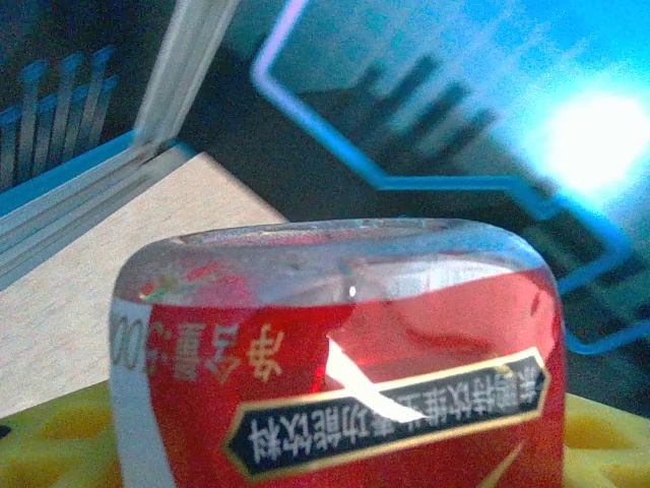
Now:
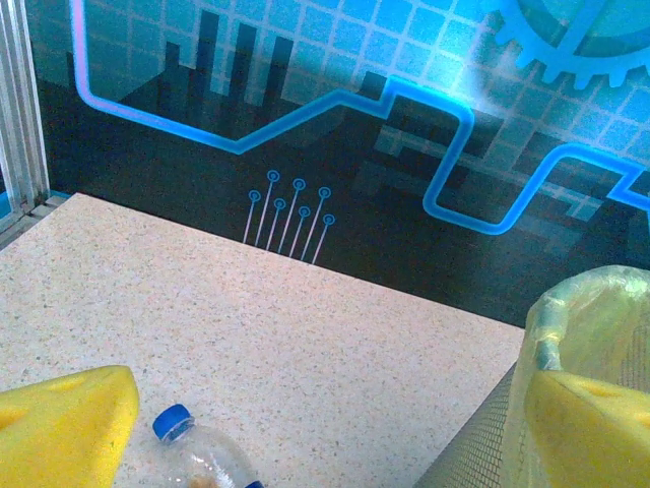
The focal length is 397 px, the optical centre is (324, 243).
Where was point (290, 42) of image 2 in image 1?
[492, 118]
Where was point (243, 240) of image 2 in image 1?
hidden
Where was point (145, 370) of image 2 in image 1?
hidden
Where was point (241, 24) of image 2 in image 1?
[455, 82]
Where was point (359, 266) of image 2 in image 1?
hidden
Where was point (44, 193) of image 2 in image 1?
[170, 140]
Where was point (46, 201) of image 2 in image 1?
[169, 150]
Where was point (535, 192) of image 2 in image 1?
[637, 337]
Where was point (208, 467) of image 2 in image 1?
out of view
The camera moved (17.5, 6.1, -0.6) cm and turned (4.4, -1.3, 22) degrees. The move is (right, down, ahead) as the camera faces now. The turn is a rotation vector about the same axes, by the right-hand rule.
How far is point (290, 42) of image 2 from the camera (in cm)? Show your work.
In image 1: (492, 118)
Lens distortion: small
With the camera's turn undone = (492, 118) rotated by (-4.4, 1.3, -22) degrees = (445, 95)
Shift in x = 445 - 290 = 155 px
Pixels from centre = 445 - 324 = 121 px
Depth = (focal length * move right - pixels from centre * move ahead) / shift = (397 * 17.5 - 121 * (-0.6)) / 155 = (6947.5 - (-72.6)) / 155 = 7020.1 / 155 = 45.3 cm
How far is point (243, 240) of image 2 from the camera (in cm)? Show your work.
In image 1: hidden, so can't triangulate
Estimated depth ~ 60.3 cm
